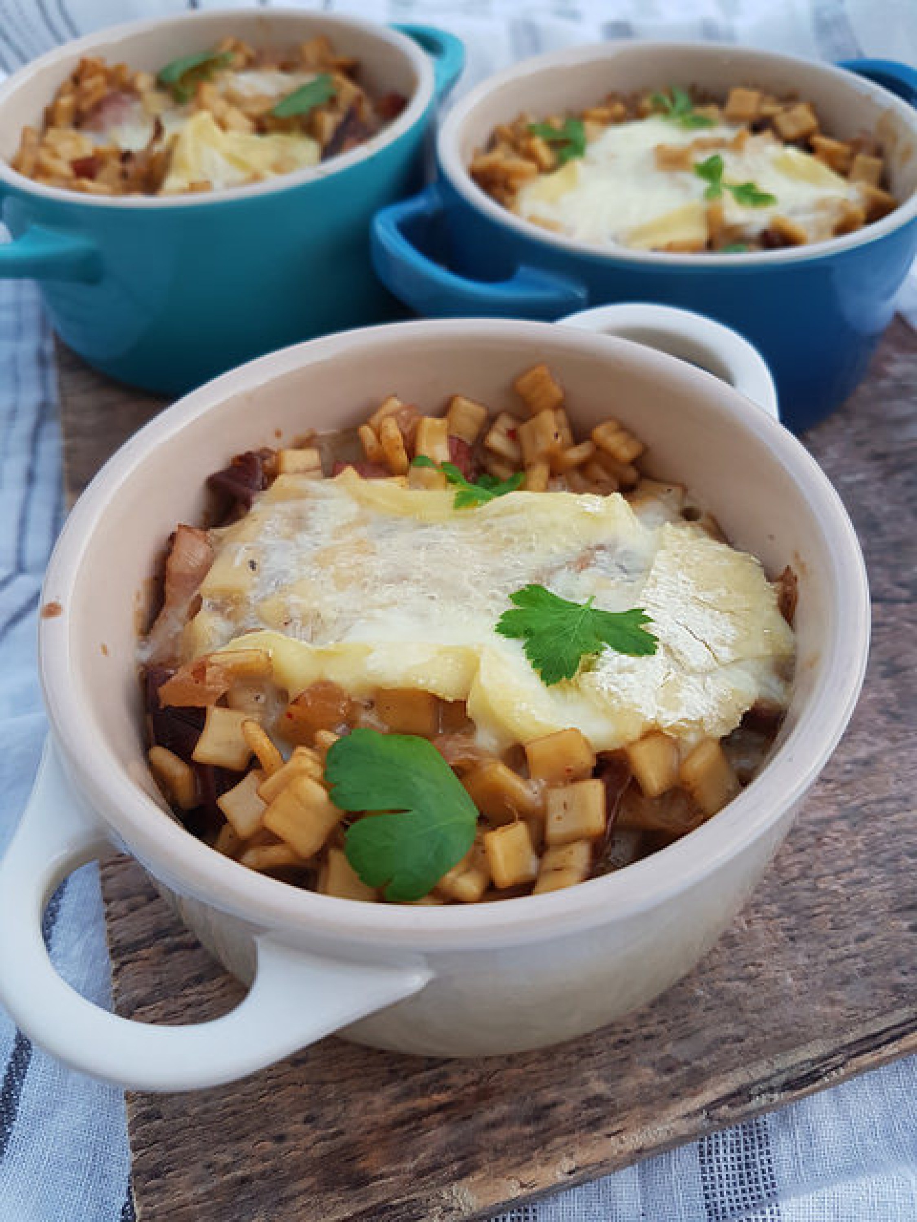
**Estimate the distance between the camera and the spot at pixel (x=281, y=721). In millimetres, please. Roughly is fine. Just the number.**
293

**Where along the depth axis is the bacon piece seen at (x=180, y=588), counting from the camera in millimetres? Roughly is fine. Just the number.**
319

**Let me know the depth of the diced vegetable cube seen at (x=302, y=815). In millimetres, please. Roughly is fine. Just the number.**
274

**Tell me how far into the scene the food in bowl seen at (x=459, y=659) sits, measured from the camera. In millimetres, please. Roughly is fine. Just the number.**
288

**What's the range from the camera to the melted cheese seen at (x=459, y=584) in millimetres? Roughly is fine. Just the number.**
306

